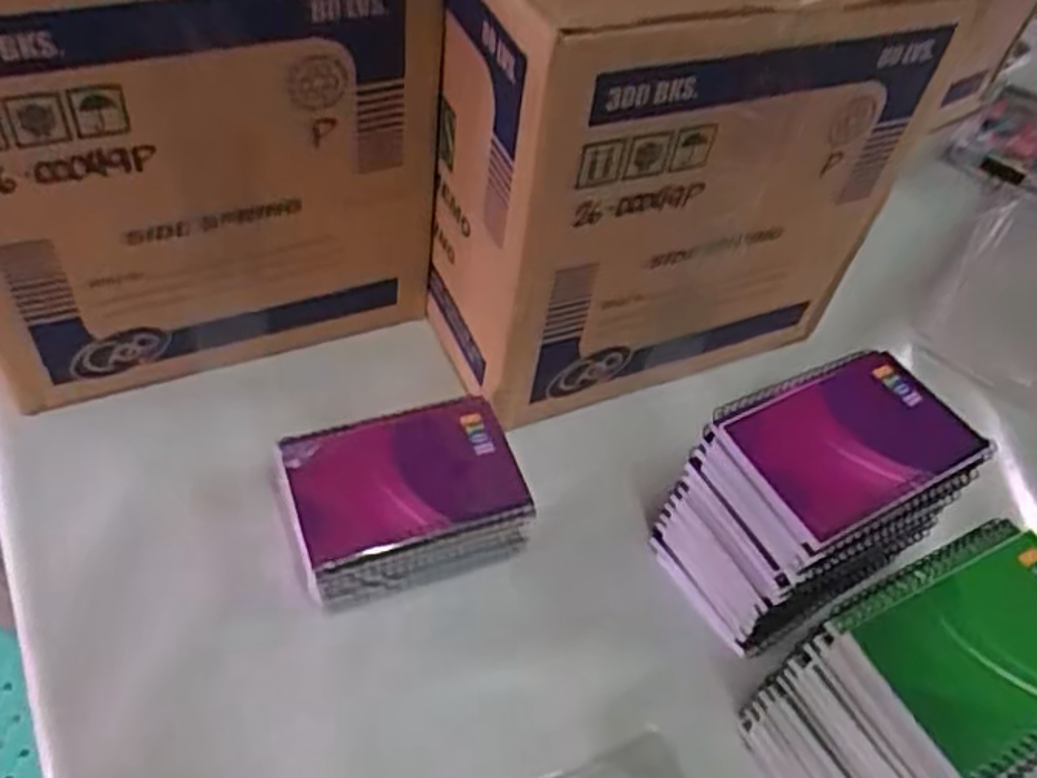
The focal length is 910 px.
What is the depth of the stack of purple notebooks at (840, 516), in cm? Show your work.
Edges: (676, 584), (934, 392)
True span ≈ 18.8 cm
Span in the image = √((934 − 676)² + (584 − 392)²) = 322 px
Depth = focal length × true span ÷ span in the image = 910 × 18.8 ÷ 322 = 53.1 cm
